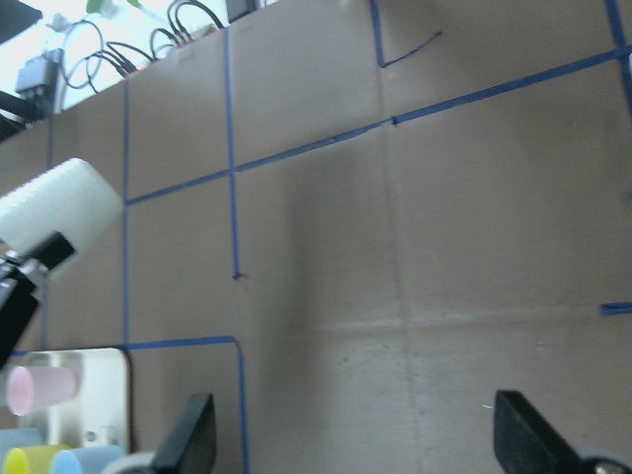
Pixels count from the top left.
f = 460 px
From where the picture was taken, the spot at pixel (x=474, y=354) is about 46.9 centimeters away.
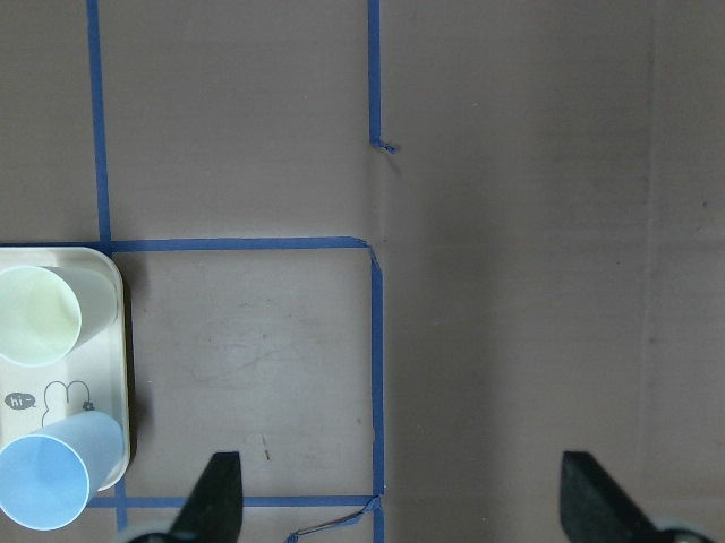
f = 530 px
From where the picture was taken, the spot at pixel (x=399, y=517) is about 48.8 centimeters away.
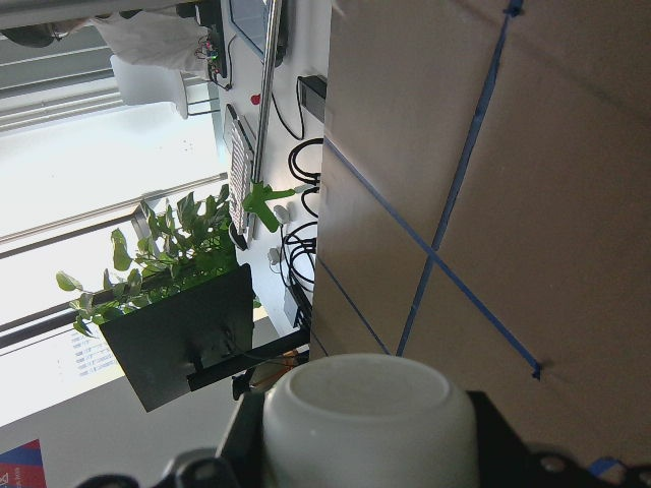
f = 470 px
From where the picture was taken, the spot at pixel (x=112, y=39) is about 137.7 centimeters away.
